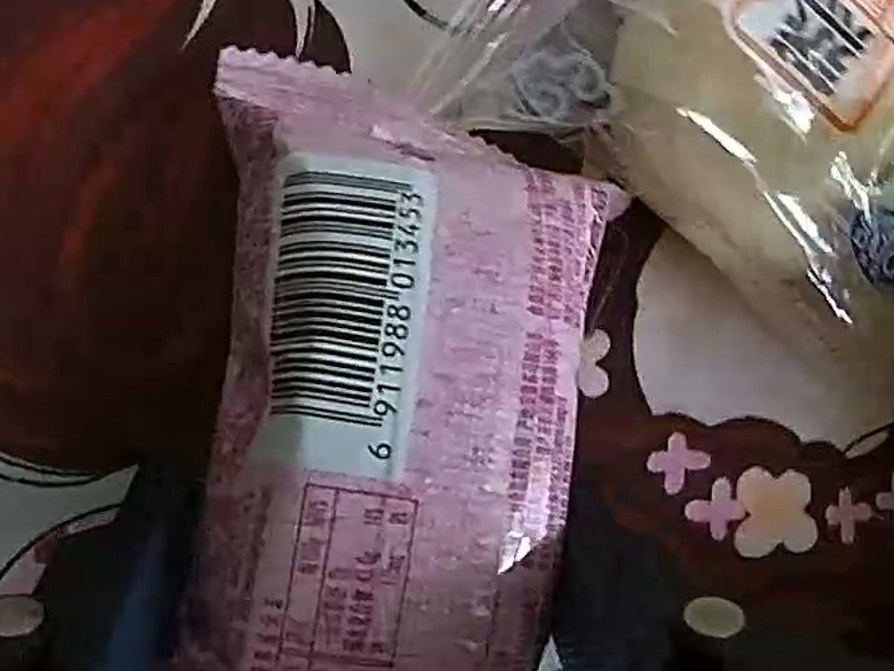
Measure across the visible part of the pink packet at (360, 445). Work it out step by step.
True size ≈ 4.3 cm
Opposite edges: (214, 431), (567, 467)
Apparent size = √((567 − 214)² + (467 − 431)²) = 355 px
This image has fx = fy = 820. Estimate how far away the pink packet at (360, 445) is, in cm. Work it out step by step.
Distance = focal length × true size / apparent size = 820 × 4.3 / 355 = 9.9 cm
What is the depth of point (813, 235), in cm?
11.2
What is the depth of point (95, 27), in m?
0.14
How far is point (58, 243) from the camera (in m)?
0.13
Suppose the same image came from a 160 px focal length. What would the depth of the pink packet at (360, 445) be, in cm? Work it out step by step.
Distance = focal length × true size / apparent size = 160 × 4.3 / 355 = 1.9 cm
